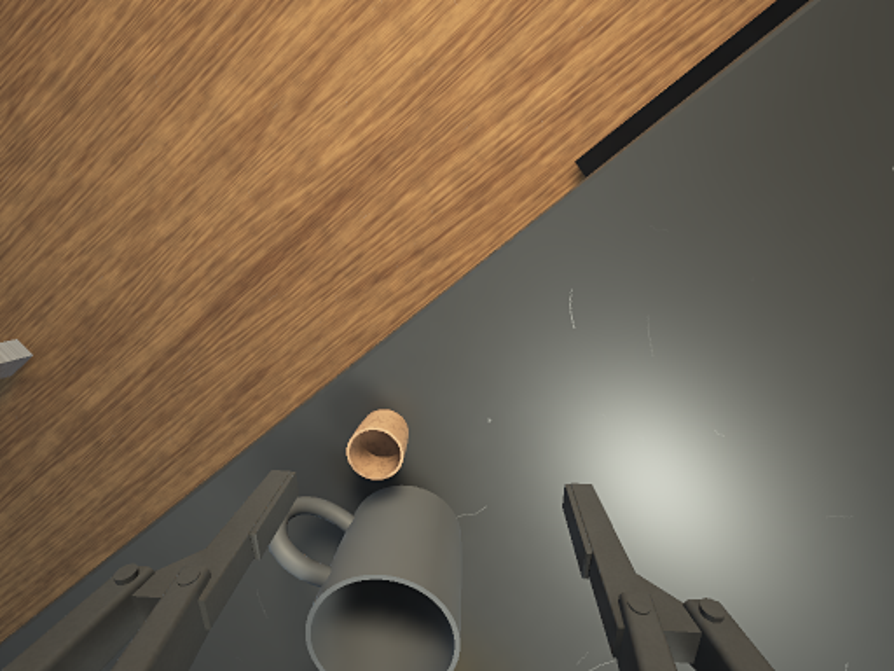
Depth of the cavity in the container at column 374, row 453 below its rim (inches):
0.8 inches
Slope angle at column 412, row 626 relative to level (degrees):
89°
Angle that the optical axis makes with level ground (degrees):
77°
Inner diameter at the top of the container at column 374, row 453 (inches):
1.1 inches
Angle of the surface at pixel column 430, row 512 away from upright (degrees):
2°
